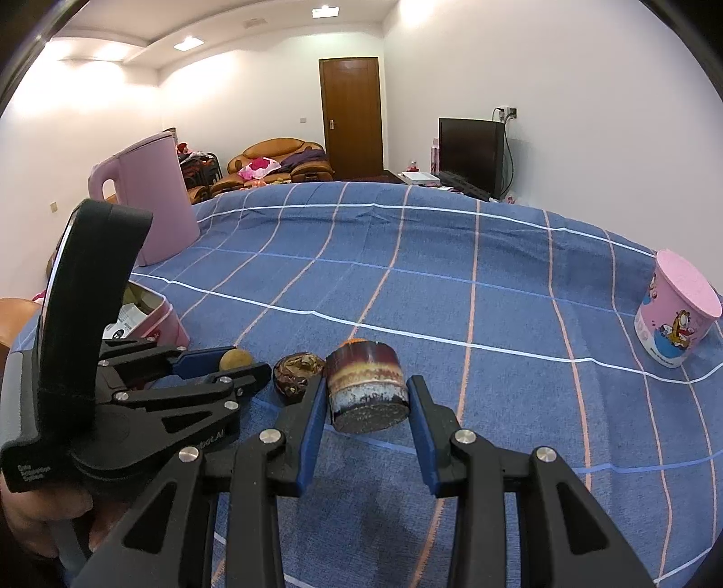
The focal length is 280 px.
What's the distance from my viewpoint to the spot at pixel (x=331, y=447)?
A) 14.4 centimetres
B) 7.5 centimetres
A) 14.4 centimetres
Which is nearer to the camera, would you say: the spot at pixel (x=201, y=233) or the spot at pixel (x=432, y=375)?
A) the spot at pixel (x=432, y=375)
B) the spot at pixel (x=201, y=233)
A) the spot at pixel (x=432, y=375)
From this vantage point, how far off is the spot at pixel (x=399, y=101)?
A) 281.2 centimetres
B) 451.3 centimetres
A) 281.2 centimetres
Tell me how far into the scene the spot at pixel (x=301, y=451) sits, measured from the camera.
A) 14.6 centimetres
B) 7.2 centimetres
B) 7.2 centimetres
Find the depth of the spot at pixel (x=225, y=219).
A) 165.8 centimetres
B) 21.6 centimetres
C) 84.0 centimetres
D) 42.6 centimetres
D) 42.6 centimetres
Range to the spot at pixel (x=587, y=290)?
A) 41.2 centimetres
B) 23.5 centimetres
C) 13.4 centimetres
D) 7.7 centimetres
B) 23.5 centimetres
